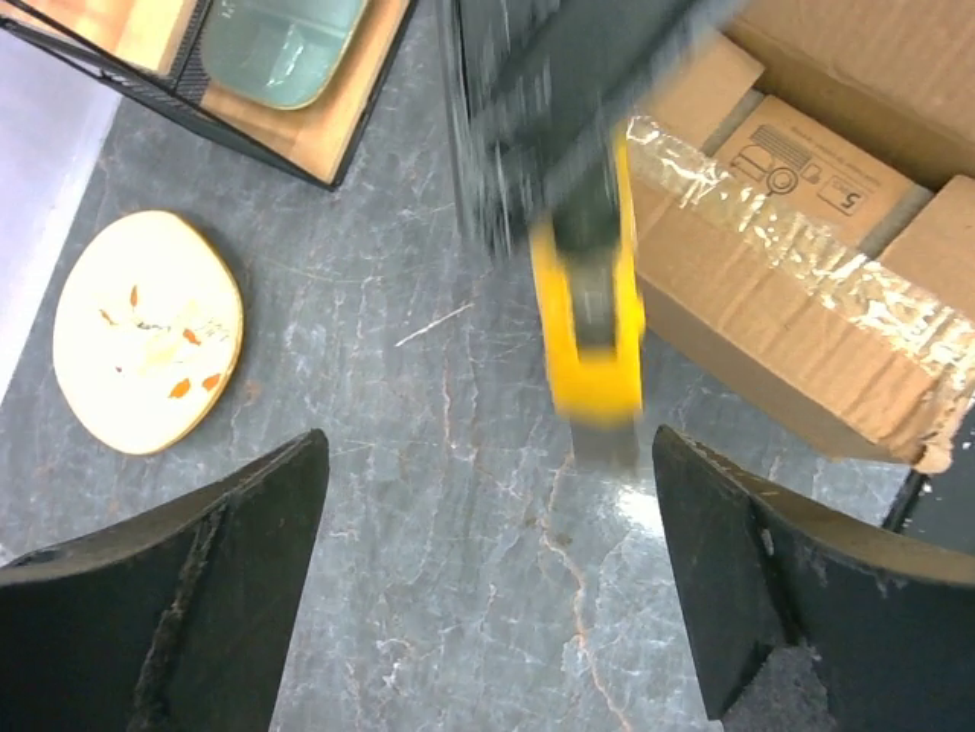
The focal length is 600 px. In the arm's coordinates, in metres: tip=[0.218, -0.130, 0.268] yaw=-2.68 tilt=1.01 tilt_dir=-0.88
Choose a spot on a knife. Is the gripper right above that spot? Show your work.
Knife: at (593, 327)
Going straight down, the gripper lands at: (629, 430)
Offset right in the picture: about 0.027 m, after correcting for the viewing angle (in raw pixels, the point is left of the landing spot)
Offset up in the picture: about 0.027 m
Picture right, in the arm's axes = (cos(yaw), sin(yaw)) = (cos(-2.68), sin(-2.68)) = (-0.895, -0.445)
Picture up, in the arm's axes = (-sin(yaw), cos(yaw)) = (0.445, -0.895)
Move = offset right * picture right + offset up * picture up = 0.027 * (-0.895, -0.445) + 0.027 * (0.445, -0.895) = (-0.012, -0.036) m
Target = tip + move = (0.218, -0.130) + (-0.012, -0.036) = (0.206, -0.166) m
Distance to move = sqrt((-0.012)^2 + (-0.036)^2) = 0.038 m
Lined up (within 0.02 m)? 0.038 >= 0.02, so no
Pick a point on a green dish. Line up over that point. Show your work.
Green dish: at (282, 46)
Going straight down, the gripper lands at: (629, 430)
Offset right in the picture: about -0.253 m
Offset up in the picture: about 0.300 m
Picture right, in the arm's axes = (cos(yaw), sin(yaw)) = (cos(-2.68), sin(-2.68)) = (-0.895, -0.445)
Picture up, in the arm's axes = (-sin(yaw), cos(yaw)) = (0.445, -0.895)
Move = offset right * picture right + offset up * picture up = -0.253 * (-0.895, -0.445) + 0.300 * (0.445, -0.895) = (0.360, -0.156) m
Target = tip + move = (0.218, -0.130) + (0.360, -0.156) = (0.578, -0.286) m
Distance to move = sqrt(0.360^2 + (-0.156)^2) = 0.392 m
Lined up before moving (within 0.02 m)? 0.392 >= 0.02, so no
